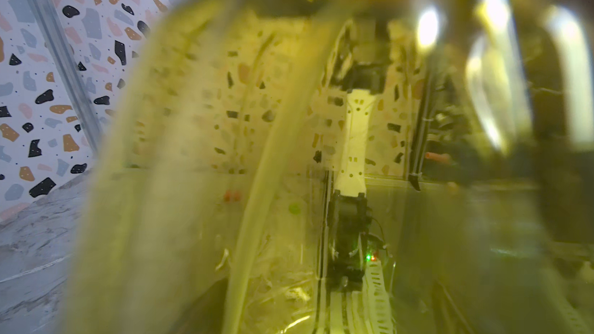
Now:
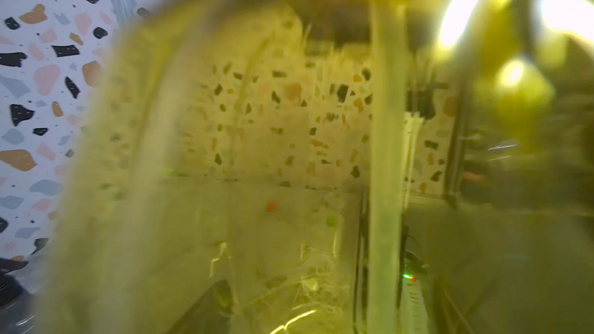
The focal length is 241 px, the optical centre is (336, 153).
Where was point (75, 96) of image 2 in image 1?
out of view
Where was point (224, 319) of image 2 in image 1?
on the gripper
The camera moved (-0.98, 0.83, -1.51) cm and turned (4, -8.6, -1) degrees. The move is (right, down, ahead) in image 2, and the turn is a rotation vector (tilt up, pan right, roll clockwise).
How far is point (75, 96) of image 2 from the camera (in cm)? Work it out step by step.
Match in image 1: out of view, so can't triangulate
Depth ≈ 61.3 cm
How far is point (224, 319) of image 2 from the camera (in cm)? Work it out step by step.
Match in image 1: it moves with the camera, so can't triangulate
Depth ≈ 8.2 cm
